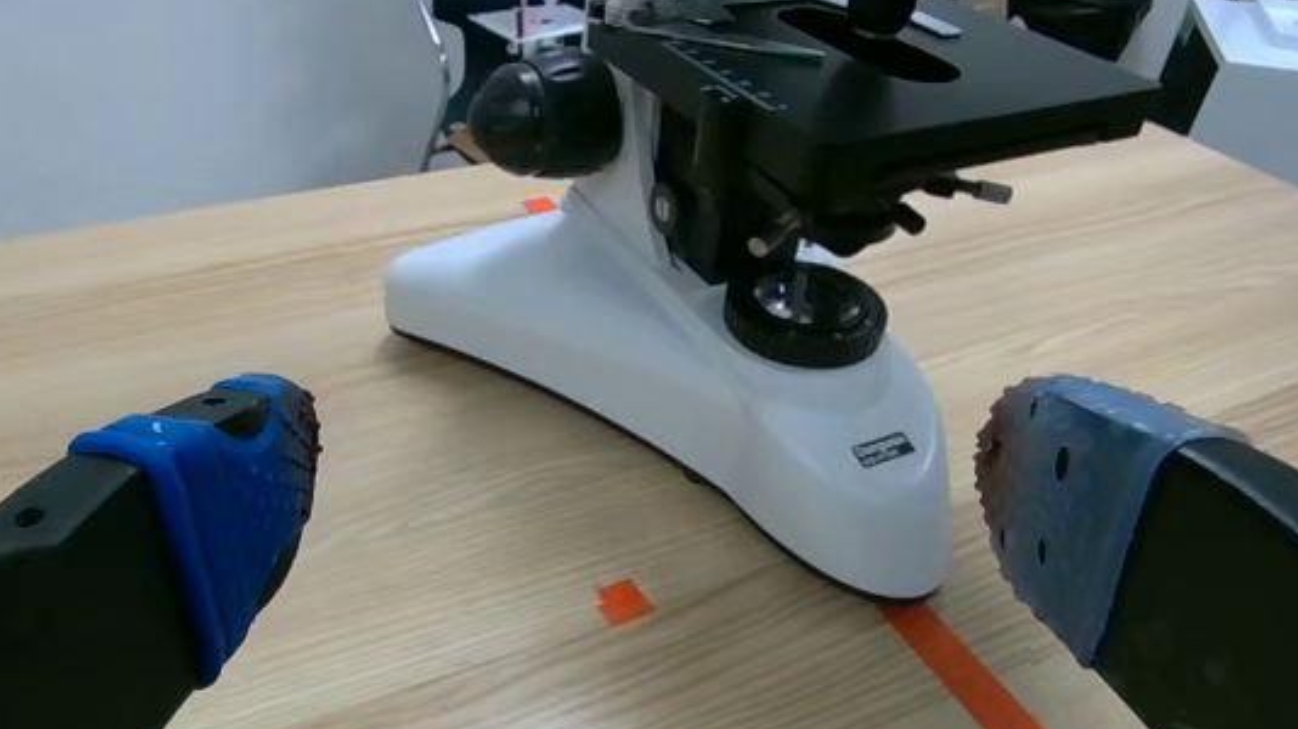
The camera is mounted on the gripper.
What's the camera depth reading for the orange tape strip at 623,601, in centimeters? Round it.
Approximately 37 cm.

